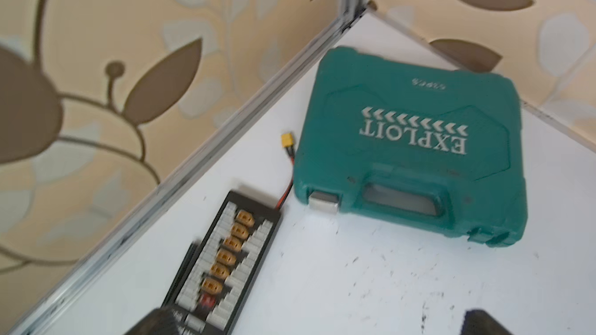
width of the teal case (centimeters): 24
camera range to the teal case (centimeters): 32
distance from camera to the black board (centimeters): 31
